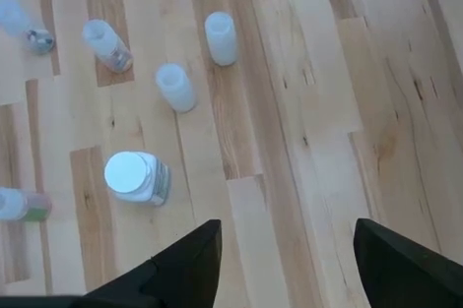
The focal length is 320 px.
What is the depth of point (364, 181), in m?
0.377
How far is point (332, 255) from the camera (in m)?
0.363
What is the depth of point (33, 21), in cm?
40.6
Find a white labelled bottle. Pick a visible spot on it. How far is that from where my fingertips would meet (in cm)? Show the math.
Where the fingertips would meet: pixel (291, 233), depth: about 10.9 cm
White labelled bottle: pixel (103, 40), depth: about 33.9 cm
Ahead = object depth - fingertip depth = 33.9 - 10.9 = 23.0 cm
Right of the fingertips: about -17.7 cm
Down from the fingertips: about -16.7 cm
Total distance = sqrt(ahead^2 + right^2 + down^2) = sqrt(23.0^2 + (-17.7)^2 + (-16.7)^2) = 33.5 cm
